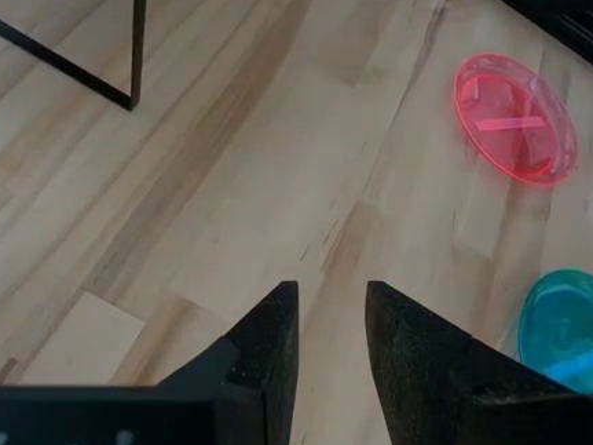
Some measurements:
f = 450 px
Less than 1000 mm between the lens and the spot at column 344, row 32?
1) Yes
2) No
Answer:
1)
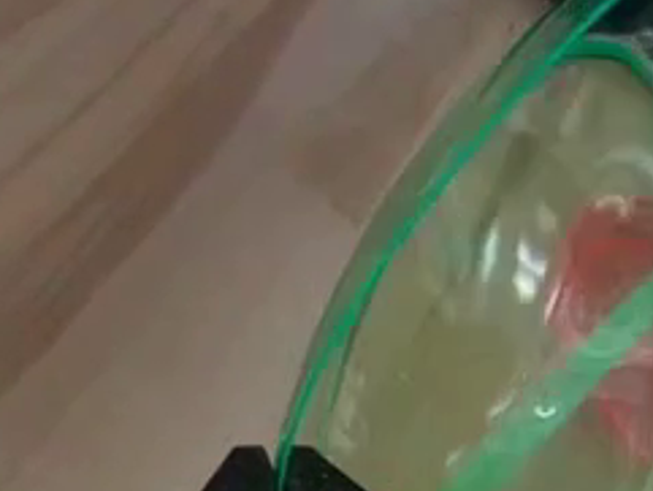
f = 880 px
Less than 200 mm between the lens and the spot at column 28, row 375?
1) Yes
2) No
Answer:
2)
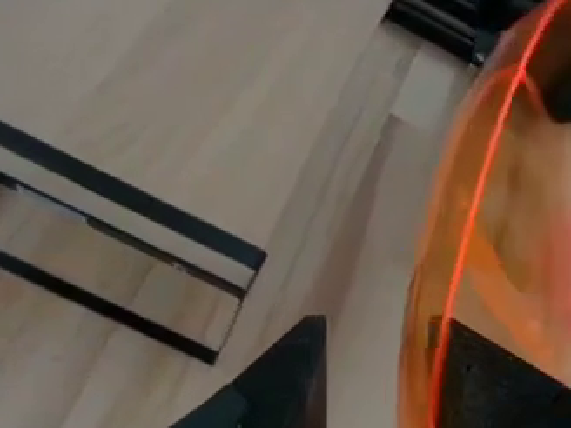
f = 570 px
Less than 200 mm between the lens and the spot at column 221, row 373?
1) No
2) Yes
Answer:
1)
